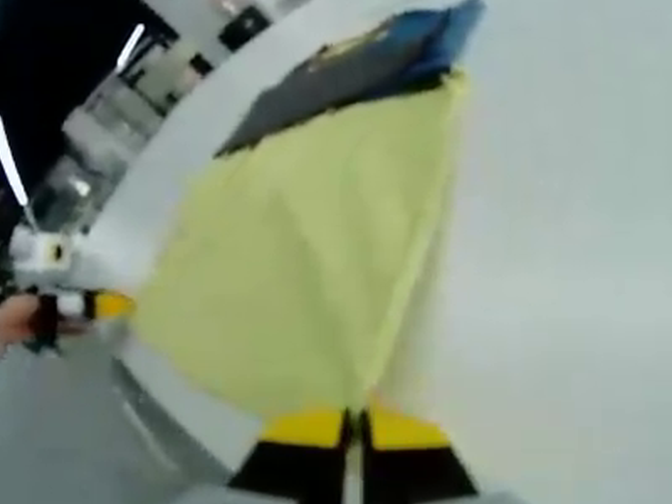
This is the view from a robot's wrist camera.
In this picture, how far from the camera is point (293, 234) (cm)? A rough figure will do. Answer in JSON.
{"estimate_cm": 23}
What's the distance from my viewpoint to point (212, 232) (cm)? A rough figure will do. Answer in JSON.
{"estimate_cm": 32}
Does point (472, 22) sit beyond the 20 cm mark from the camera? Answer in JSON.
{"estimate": true}
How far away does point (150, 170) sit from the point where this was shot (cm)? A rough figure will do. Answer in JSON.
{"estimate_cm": 90}
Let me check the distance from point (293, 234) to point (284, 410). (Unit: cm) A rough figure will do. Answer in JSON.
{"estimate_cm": 11}
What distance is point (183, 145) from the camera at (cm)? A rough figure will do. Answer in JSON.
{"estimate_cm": 75}
